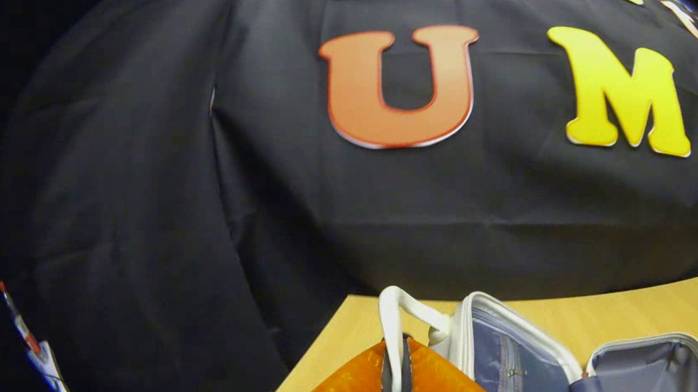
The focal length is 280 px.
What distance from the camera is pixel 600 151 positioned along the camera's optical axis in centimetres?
30.0

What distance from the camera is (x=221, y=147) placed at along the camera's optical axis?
1.667 ft

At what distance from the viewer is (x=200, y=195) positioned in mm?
480

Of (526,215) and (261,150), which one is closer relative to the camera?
(526,215)

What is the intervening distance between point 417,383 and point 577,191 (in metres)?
0.44

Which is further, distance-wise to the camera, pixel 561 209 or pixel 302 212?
pixel 302 212

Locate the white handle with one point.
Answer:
(392, 325)

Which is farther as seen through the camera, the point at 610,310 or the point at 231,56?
the point at 231,56

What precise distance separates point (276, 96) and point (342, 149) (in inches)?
7.38

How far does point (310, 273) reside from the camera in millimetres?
529

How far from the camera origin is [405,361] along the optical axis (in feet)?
0.32

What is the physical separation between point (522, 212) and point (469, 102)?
22.7 cm

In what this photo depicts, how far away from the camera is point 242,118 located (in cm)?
49.8

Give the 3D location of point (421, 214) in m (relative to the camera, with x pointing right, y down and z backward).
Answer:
(0.121, 0.034, -0.434)

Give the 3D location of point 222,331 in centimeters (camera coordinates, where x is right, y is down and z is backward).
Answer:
(-29.4, 31.5, -46.9)

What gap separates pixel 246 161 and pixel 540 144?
1.760 feet

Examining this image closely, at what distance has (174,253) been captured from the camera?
17.44 inches

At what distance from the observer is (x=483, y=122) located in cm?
38.4
